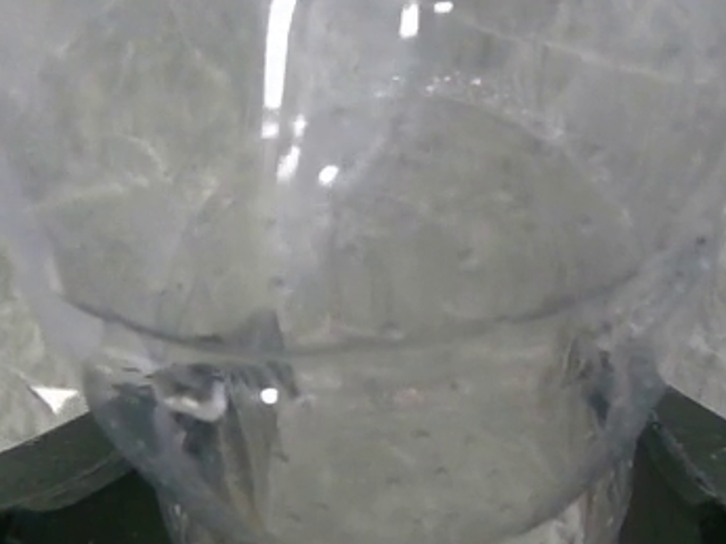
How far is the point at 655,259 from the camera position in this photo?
26.2cm

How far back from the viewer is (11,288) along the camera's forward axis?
39.2 centimetres

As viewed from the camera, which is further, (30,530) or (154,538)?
(154,538)

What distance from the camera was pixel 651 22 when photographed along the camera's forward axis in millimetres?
276

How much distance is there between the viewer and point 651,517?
0.089 m

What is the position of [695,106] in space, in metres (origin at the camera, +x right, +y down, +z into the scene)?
(0.113, -0.056, 0.267)

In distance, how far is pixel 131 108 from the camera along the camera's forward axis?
36.6 centimetres

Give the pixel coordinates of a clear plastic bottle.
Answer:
(359, 158)

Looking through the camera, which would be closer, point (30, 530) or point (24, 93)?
point (30, 530)

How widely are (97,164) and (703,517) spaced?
337 millimetres

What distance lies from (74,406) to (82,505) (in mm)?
304

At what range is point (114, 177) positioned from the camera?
0.363 metres

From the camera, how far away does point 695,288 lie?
10.14 inches

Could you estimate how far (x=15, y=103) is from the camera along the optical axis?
0.385 metres

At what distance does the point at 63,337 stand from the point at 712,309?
10.46 inches

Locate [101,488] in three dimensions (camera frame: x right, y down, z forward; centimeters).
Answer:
(-2.4, 2.0, 8.0)
